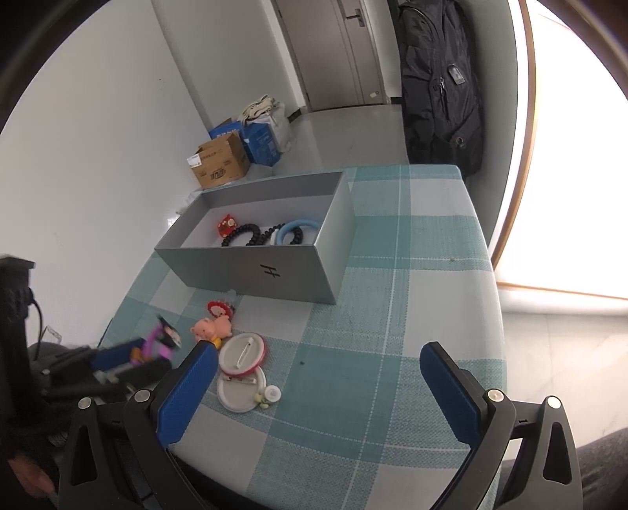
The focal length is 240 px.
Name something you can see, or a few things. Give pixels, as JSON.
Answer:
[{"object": "blown-out window", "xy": [569, 177]}]

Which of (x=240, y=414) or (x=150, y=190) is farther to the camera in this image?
(x=150, y=190)

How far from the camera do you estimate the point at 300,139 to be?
1662 millimetres

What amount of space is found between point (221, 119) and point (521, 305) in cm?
180.4

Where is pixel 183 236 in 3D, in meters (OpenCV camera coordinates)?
(-0.155, -0.042, 0.243)

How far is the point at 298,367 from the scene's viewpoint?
162 mm

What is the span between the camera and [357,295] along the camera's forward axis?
0.620 ft

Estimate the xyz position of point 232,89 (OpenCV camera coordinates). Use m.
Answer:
(-0.620, -1.300, 1.266)

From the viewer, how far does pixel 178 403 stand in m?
0.065

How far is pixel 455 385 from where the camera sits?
71 millimetres

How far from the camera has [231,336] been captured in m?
0.193

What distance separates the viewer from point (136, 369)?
0.113m

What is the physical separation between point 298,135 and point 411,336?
197.5 centimetres

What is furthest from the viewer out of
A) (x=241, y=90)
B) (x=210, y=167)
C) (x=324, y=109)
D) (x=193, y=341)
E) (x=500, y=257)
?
(x=324, y=109)

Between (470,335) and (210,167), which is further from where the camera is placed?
(210,167)

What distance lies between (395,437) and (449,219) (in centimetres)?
20.1

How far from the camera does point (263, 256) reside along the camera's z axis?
16.4cm

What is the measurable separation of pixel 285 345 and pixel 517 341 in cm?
63.5
